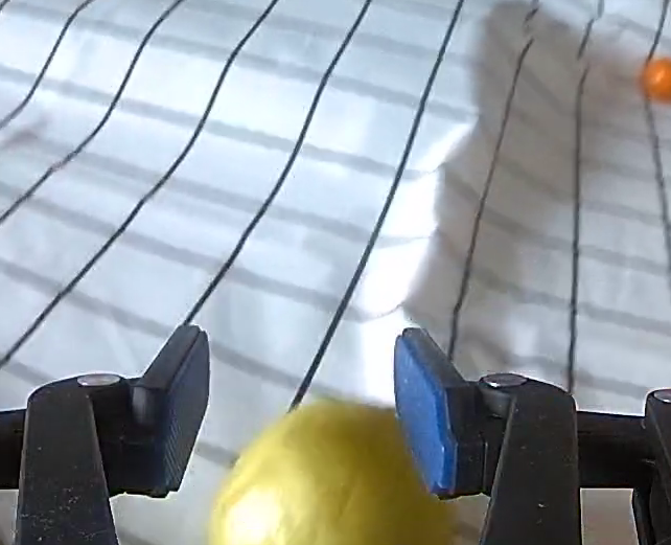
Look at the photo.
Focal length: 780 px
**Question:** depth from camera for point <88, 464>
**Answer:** 8 centimeters

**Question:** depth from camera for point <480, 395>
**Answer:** 11 centimeters

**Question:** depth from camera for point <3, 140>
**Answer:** 35 centimeters

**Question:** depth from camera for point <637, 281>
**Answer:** 33 centimeters

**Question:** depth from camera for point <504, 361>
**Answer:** 28 centimeters

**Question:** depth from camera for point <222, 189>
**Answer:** 34 centimeters

